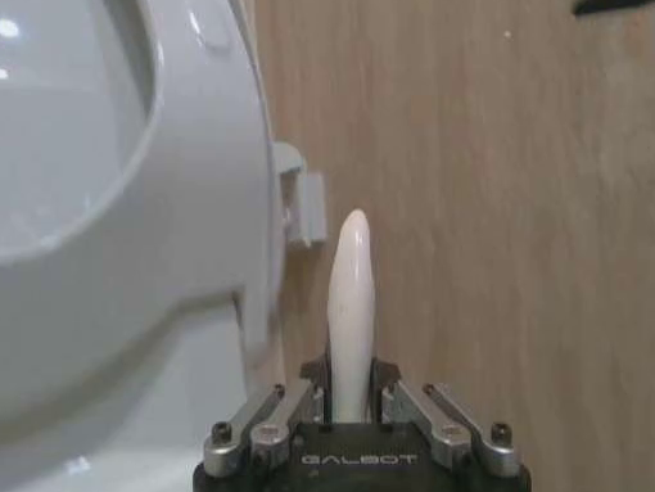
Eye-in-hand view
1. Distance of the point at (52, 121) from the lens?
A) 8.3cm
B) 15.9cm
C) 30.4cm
C
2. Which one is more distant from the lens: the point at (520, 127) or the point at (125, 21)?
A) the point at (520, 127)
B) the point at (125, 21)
A
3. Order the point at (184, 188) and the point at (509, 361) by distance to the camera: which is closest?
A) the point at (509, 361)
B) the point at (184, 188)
B
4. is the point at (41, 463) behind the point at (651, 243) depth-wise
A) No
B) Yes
A
